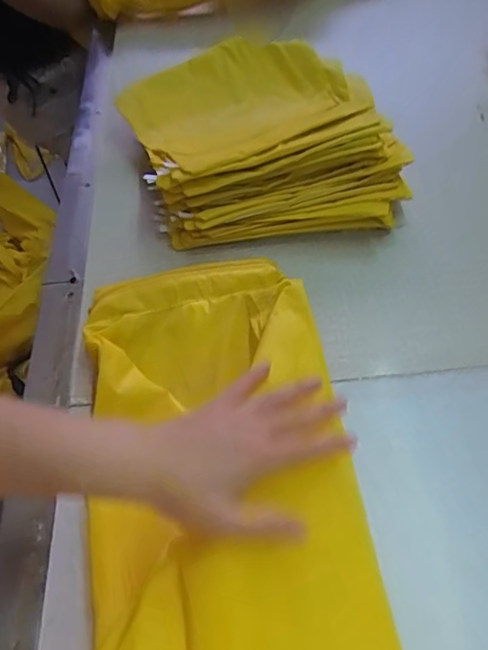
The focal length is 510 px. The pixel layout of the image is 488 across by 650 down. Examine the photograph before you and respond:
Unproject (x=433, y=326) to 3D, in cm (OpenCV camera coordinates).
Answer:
(20.3, 0.1, 54.4)

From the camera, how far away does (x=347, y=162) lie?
61.1cm

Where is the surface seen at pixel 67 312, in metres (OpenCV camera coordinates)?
(-0.208, -0.014, 0.597)

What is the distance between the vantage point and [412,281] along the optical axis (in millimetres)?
577

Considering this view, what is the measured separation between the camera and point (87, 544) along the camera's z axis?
1.377 ft

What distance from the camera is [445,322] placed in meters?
0.55

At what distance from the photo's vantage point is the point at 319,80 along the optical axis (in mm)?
722

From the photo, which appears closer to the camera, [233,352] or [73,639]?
[73,639]

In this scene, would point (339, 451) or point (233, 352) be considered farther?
point (233, 352)

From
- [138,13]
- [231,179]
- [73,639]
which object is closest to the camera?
[73,639]

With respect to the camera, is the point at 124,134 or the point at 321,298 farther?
the point at 124,134

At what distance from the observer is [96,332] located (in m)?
0.52

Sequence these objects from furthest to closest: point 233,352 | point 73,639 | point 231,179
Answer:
point 231,179, point 233,352, point 73,639

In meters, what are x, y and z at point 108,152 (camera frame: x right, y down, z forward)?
(-0.198, -0.251, 0.740)

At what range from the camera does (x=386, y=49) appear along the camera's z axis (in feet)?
2.71

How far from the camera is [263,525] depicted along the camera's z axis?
31.1 centimetres

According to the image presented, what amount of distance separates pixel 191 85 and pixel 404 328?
47.8 centimetres

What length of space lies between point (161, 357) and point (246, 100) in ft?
1.51

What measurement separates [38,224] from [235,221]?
67.6cm

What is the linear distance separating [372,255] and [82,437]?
41.1 centimetres

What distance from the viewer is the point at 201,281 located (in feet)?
1.77

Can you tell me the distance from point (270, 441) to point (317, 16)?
105.3 cm

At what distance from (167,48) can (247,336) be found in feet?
2.79
